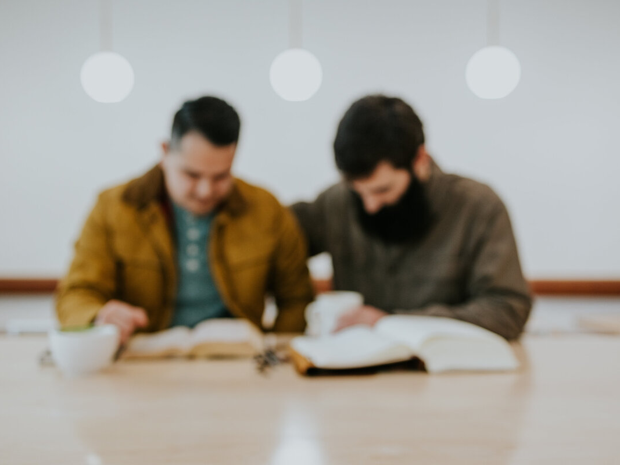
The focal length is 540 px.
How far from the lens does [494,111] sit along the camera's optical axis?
3242mm

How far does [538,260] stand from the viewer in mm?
3279

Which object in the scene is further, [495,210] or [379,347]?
[495,210]

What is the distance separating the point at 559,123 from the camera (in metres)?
3.24

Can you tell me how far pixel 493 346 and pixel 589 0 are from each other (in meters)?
2.98

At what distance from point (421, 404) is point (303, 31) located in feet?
9.06

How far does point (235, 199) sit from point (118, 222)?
0.36 m

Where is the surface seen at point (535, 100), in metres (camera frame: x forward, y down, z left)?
(3.24, -0.79, -1.35)

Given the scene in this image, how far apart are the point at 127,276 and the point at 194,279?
7.9 inches

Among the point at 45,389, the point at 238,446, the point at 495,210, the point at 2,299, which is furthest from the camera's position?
the point at 2,299

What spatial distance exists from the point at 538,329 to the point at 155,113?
2.41 m

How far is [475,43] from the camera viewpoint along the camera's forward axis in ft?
10.7

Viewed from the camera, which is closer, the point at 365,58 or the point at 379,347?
the point at 379,347

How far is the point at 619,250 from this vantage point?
10.7ft

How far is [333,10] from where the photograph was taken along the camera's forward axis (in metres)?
3.24

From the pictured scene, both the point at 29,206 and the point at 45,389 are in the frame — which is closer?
the point at 45,389

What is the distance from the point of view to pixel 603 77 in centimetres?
326

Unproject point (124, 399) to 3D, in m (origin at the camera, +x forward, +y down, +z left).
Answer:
(0.92, 0.29, 0.32)

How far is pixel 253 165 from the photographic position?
3232 mm

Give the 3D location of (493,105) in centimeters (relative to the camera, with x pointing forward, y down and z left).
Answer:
(324, -76, -110)

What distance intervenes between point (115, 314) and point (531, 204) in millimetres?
2742

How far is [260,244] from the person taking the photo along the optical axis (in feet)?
5.55

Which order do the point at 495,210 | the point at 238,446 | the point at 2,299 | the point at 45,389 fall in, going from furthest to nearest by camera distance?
the point at 2,299 → the point at 495,210 → the point at 45,389 → the point at 238,446
